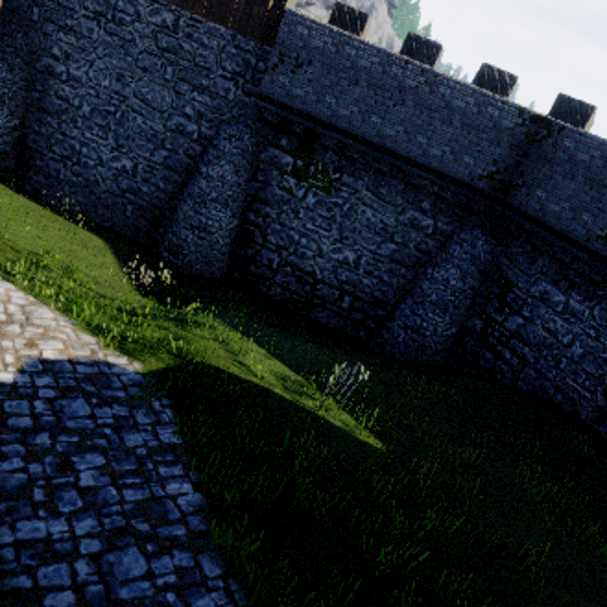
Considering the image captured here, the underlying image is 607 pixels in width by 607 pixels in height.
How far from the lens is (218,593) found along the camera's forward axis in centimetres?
709

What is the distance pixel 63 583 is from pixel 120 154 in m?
16.6

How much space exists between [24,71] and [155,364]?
14518 mm

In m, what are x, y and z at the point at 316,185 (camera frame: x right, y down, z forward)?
(0.41, -3.92, 19.30)

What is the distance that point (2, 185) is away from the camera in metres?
19.5

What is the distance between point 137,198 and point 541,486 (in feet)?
51.3

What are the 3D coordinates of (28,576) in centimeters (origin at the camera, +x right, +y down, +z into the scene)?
(-296, 292, 642)

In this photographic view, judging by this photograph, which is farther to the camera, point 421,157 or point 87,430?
point 421,157

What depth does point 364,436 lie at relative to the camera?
11.6 metres

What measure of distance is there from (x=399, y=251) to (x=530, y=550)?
1094 cm

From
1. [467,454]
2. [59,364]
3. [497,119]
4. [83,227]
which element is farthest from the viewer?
[83,227]

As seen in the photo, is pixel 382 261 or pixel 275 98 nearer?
pixel 275 98

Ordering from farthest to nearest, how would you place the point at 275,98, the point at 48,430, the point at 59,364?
the point at 275,98, the point at 59,364, the point at 48,430

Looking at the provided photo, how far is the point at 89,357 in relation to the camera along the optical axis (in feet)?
33.4

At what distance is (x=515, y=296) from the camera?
58.0 ft

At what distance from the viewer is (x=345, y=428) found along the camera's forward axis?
454 inches

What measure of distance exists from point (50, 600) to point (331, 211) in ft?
49.2

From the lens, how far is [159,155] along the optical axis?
2010cm

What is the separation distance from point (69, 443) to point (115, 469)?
754mm

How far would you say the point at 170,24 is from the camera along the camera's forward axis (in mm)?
18550

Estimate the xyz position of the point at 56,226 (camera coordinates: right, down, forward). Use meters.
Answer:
(-7.59, -2.41, 17.96)

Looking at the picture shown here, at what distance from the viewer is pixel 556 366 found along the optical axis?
653 inches
